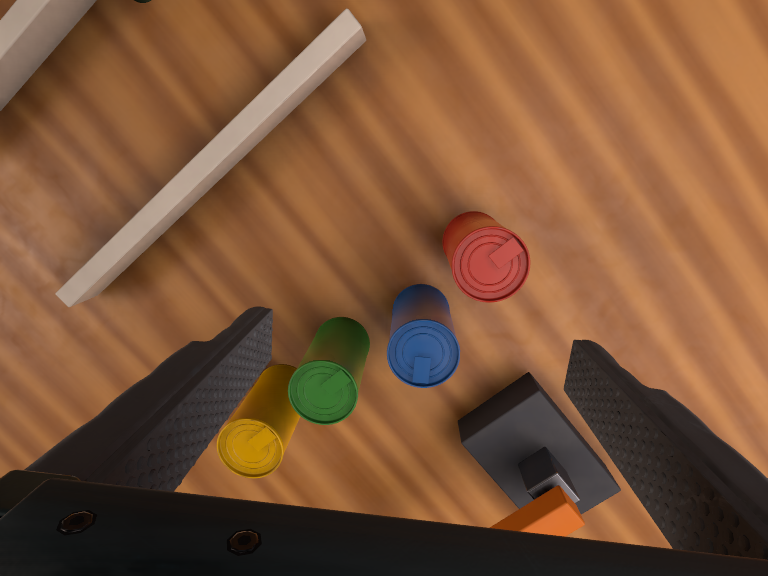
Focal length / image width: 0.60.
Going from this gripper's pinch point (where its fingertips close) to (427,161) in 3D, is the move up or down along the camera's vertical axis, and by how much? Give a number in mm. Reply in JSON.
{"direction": "up", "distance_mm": 153}

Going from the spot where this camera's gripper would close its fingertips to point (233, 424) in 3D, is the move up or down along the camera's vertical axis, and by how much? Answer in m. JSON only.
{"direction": "down", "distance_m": 0.097}

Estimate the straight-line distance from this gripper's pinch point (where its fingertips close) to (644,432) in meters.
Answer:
0.093

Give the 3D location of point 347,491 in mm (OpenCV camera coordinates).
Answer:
(-45, 248, 575)

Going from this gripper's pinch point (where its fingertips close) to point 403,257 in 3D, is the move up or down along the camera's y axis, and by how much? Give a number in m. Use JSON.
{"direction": "up", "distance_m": 0.059}

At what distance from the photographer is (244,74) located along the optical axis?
45.9cm

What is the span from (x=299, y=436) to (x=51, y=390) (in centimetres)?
30.1

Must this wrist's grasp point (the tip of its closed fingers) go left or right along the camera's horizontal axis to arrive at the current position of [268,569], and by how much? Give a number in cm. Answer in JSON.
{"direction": "left", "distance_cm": 3.0}

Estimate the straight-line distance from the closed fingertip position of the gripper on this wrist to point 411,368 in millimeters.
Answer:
201

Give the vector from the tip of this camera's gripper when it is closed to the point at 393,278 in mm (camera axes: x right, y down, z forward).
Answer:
(-5, -37, 297)

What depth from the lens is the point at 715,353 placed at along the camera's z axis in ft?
1.653

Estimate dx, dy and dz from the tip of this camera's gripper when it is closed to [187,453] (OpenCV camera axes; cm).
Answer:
(-6.9, 1.8, -7.8)

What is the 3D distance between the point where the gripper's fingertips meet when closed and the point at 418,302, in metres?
0.234

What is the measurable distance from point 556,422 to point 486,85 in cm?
34.3

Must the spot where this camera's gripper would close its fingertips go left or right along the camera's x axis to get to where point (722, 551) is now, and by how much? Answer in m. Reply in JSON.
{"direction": "right", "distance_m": 0.058}

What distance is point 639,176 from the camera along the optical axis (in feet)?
1.517

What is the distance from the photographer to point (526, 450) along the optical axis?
496mm

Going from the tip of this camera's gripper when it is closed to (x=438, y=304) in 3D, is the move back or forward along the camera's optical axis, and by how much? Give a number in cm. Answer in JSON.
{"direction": "forward", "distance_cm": 24.0}

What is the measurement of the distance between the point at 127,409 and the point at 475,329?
0.429 m

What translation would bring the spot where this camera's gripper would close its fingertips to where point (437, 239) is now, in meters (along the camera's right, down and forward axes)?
(0.040, -0.077, 0.284)
